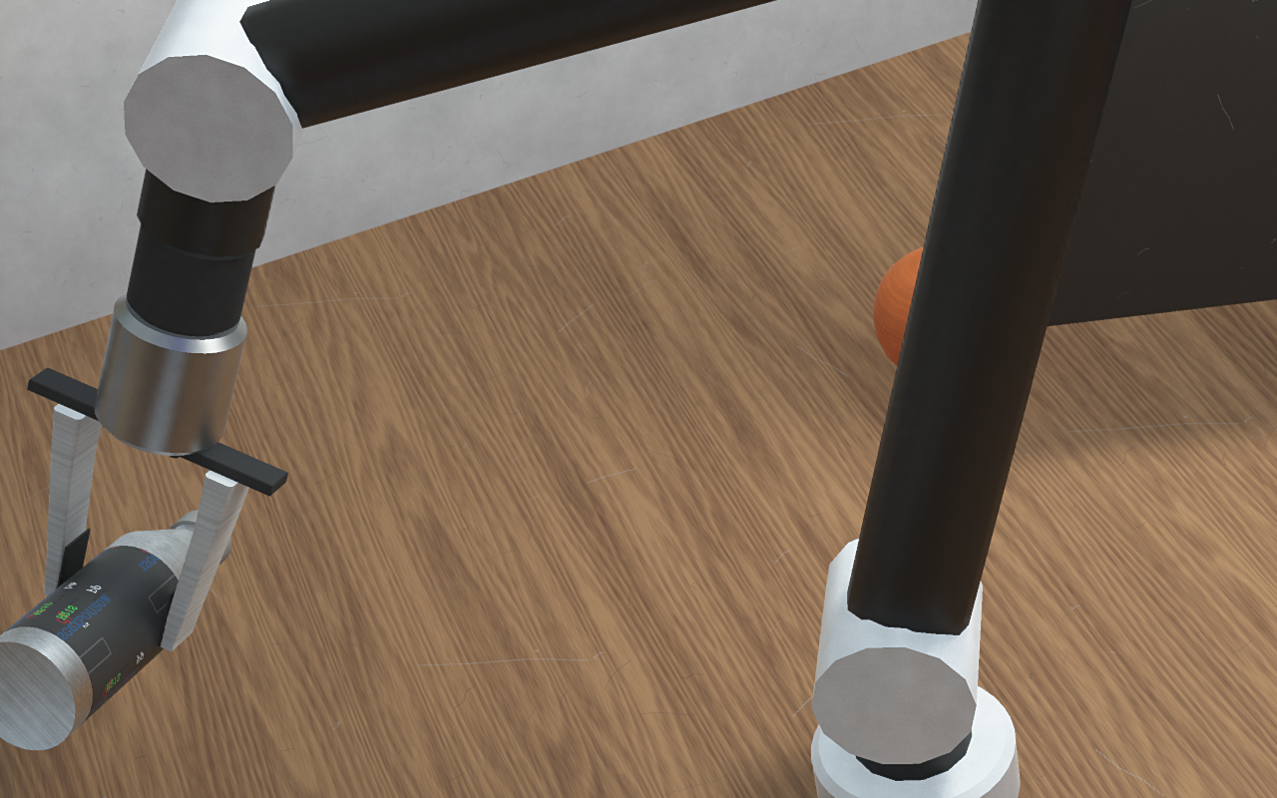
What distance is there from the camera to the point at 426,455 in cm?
156.2

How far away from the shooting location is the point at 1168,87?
130.6 cm

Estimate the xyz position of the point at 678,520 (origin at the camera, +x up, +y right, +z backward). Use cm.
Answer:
(-6.5, 2.2, -147.9)

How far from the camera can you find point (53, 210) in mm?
1941

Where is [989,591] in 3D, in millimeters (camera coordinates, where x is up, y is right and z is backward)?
(-97, 178, -1394)

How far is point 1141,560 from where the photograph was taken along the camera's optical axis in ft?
4.58

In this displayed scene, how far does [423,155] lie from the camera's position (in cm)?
201.8

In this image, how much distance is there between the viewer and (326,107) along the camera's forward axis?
1124 mm

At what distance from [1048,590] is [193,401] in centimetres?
45.2

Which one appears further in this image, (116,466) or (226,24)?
(116,466)

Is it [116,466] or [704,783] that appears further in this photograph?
[116,466]

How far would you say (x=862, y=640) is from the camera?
119.2cm

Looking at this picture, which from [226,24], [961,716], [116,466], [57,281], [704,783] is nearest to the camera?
[226,24]

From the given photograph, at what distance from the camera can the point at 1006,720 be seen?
127.1cm

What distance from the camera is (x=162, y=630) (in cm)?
127.0

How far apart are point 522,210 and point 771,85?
39.8cm

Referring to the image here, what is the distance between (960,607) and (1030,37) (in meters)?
0.29

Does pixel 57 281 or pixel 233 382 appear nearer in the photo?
pixel 233 382

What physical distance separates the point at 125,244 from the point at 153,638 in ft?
2.48

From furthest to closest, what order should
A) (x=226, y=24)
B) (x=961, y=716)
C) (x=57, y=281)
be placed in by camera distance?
(x=57, y=281) → (x=961, y=716) → (x=226, y=24)

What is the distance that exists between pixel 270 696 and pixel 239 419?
0.819 feet

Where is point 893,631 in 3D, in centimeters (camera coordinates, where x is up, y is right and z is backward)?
(-10.1, 11.1, -119.2)

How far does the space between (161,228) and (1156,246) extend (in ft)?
1.64
